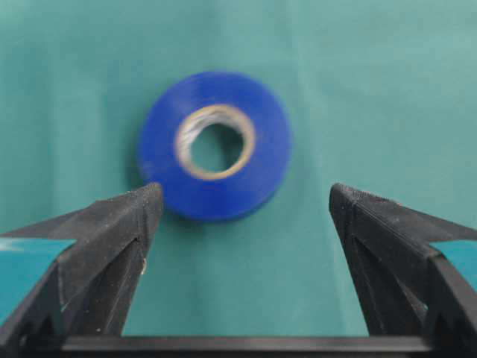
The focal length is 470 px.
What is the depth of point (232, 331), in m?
0.220
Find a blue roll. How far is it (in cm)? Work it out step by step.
Location: (207, 98)
Edge pixels: (168, 88), (262, 202)
Size in the image = sqrt((262 - 168)**2 + (202 - 88)**2) = 148 px
True size ~ 7.2 cm
Depth = focal length * true size / size in the image = 470 * 7.2 / 148 = 22.9 cm
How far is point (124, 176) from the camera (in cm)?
24.3
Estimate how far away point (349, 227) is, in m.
0.141
